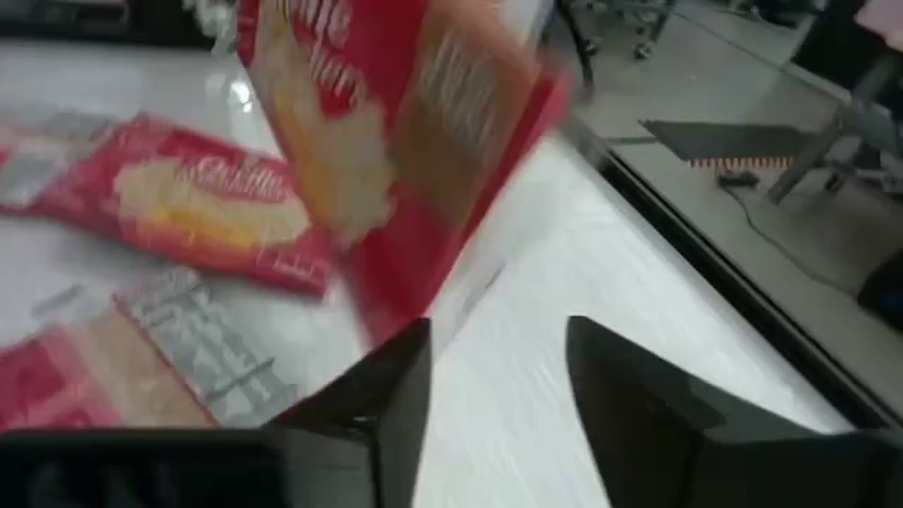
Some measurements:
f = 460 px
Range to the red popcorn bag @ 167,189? 26.5 cm
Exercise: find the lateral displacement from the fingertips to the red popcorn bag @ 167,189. Left: 17.9 cm
